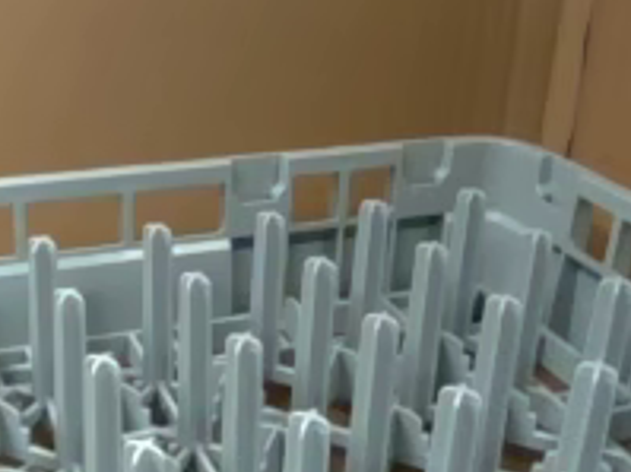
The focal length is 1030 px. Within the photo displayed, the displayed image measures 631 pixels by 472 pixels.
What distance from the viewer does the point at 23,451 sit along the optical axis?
0.41 meters

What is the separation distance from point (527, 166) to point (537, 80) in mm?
219

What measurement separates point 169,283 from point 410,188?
0.15 meters

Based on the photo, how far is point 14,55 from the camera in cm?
58.6

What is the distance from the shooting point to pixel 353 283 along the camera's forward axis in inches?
19.94

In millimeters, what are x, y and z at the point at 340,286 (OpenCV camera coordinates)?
(11, 26, 521)

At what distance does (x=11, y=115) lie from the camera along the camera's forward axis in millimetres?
599

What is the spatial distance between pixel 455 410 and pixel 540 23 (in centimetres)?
45.1

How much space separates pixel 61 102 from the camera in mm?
610

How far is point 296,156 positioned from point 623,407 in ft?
0.62

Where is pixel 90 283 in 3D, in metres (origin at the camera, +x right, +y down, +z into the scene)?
(-0.106, 0.022, 0.469)

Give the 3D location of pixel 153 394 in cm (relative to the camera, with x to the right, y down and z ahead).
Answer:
(-7.3, 7.1, 45.3)

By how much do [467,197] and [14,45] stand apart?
0.889ft

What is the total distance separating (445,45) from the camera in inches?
28.44

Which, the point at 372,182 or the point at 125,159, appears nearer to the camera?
the point at 372,182

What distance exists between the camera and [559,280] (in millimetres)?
536

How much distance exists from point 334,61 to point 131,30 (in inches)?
5.60

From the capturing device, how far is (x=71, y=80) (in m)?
0.61

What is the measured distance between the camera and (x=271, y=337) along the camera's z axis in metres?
0.48
